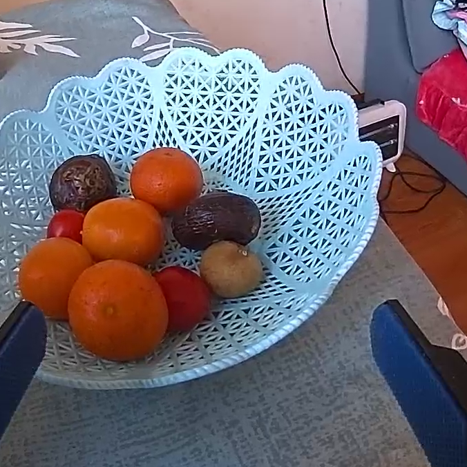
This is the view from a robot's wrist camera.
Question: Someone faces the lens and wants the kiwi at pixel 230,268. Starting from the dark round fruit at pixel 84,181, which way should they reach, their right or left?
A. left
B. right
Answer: A

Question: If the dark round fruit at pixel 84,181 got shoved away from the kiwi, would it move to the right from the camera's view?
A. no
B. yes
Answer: A

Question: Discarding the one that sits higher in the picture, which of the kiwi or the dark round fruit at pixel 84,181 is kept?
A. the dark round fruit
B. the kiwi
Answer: B

